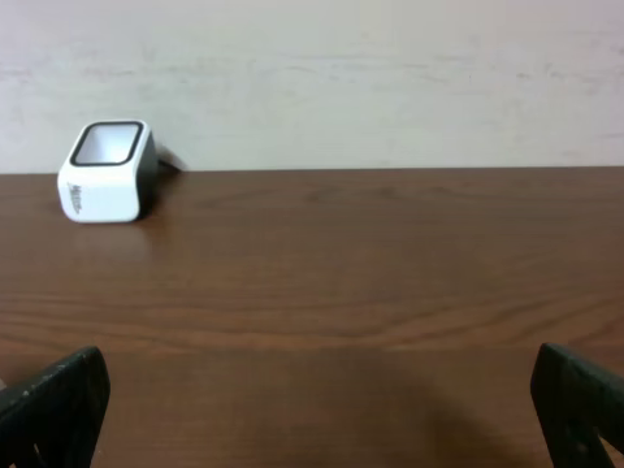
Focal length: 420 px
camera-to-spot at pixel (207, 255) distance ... 425 millimetres
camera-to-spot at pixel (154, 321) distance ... 346 millimetres
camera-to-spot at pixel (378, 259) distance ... 411 millimetres
